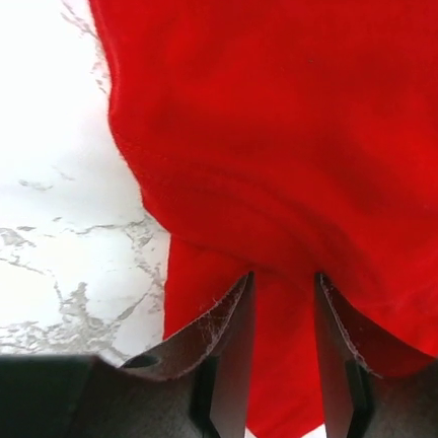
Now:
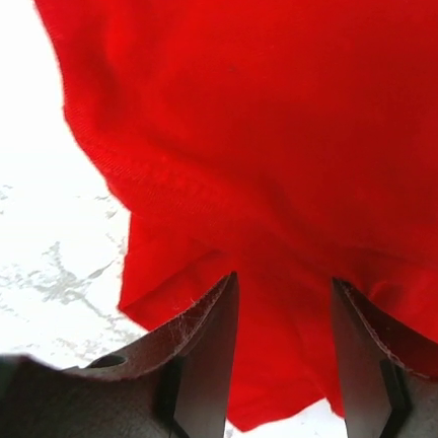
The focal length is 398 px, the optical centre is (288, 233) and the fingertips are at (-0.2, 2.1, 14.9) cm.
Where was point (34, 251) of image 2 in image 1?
[54, 302]
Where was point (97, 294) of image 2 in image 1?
[126, 338]
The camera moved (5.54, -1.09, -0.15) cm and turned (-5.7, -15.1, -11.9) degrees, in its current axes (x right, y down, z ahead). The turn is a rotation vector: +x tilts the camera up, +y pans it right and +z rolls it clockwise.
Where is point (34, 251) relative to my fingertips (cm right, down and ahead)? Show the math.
Match in image 1: (54, 302)
Lens distortion: small
Without the rotation = (54, 302) rotated by (5.7, 15.1, 11.9) degrees = (175, 223)
Parallax in x = 175 - 34 = 141 px
Pixels from centre = 175 - 288 = -113 px
Depth = (focal length × move right - pixels from centre × move ahead) / parallax = (398 × 5.54 - (-113) × (-0.15)) / 141 = (2204.92 - 16.95) / 141 = 2187.97 / 141 = 15.5 cm
Right of the camera = (x - centre x) × depth / focal length = (34 - 288) × 15.5 / 398 = -9.9 cm
Down from the camera = (y - centre y) × depth / focal length = (251 - 233) × 15.5 / 398 = 0.7 cm
From the fingertips = (right, down, depth) - fingertips = (-9.9, 0.7, 15.5) - (-0.2, 2.1, 14.9) = (-9.7, -1.4, 0.6) cm
Between the fingers? no
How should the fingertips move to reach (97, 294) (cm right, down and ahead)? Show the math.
Match in image 1: (126, 338)
Lens distortion: small
Without the rotation = (126, 338) rotated by (5.7, 15.1, 11.9) degrees = (228, 269)
Parallax in x = 228 - 97 = 131 px
Pixels from centre = 228 - 288 = -60 px
Depth = (focal length × move right - pixels from centre × move ahead) / parallax = (398 × 5.54 - (-60) × (-0.15)) / 131 = (2204.92 - 9) / 131 = 2195.92 / 131 = 16.8 cm
Right of the camera = (x - centre x) × depth / focal length = (97 - 288) × 16.8 / 398 = -8.1 cm
Down from the camera = (y - centre y) × depth / focal length = (294 - 233) × 16.8 / 398 = 2.6 cm
From the fingertips = (right, down, depth) - fingertips = (-8.1, 2.6, 16.8) - (-0.2, 2.1, 14.9) = (-7.9, 0.5, 1.9) cm
Between the fingers? no
